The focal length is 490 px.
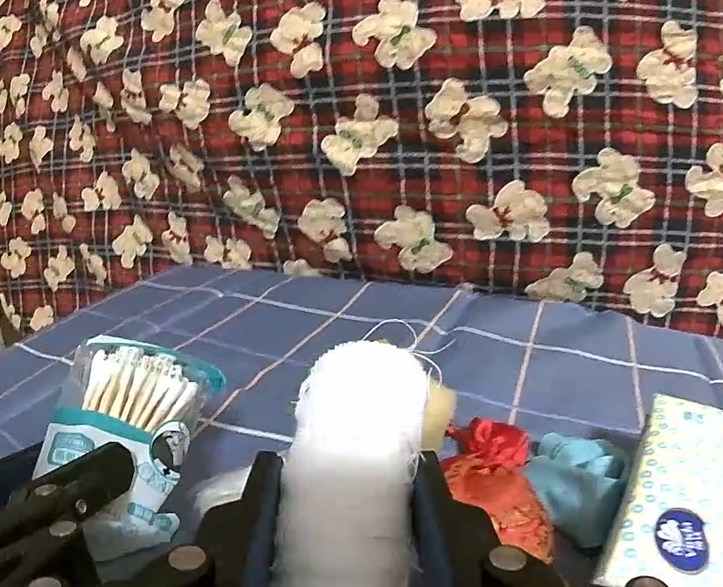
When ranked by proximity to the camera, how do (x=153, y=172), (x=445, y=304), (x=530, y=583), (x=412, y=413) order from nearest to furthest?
1. (x=530, y=583)
2. (x=412, y=413)
3. (x=445, y=304)
4. (x=153, y=172)

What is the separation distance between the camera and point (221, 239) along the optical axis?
1.935ft

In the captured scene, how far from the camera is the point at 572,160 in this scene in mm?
386

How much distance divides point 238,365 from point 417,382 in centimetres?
24.9

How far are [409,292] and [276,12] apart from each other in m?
0.32

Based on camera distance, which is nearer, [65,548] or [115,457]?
[65,548]

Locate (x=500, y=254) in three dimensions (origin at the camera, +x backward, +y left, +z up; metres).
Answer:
(-0.447, -0.132, 0.039)

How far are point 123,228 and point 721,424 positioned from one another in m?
0.72

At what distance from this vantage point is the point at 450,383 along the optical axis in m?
0.32

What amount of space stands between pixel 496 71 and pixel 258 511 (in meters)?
0.40

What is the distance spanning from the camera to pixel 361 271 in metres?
0.52

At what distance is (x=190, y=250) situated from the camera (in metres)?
0.62

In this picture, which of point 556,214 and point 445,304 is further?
point 445,304

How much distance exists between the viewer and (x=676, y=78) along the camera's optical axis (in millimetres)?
320

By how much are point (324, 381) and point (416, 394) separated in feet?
0.08

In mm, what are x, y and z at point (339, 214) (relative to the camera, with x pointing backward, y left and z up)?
(-492, 23, 82)

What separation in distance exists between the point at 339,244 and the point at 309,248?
0.04 m

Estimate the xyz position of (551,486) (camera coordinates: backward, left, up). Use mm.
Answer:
(-207, -93, -91)

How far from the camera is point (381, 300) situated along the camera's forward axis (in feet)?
1.52

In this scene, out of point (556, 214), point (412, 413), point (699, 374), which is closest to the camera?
point (412, 413)

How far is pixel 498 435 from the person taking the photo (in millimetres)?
236

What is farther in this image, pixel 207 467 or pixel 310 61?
pixel 310 61

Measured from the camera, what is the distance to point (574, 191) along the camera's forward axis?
39.6 centimetres
